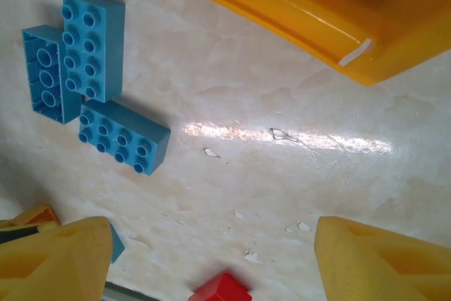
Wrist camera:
Let's figure out how wide the long blue lego @ 122,134 is. Answer in mm. Roughly is fine.
Answer:
36 mm
Please report the distance between the lens and the long blue lego @ 122,134. Answer in mm. Roughly is fine.
Answer:
210 mm
length the long blue lego @ 122,134 please
Answer in mm. Roughly is fine.
Answer:
65 mm
How far does the long blue lego @ 122,134 sit from the orange bin @ 373,20, in mm? Roughly is fine.
Answer:
162 mm
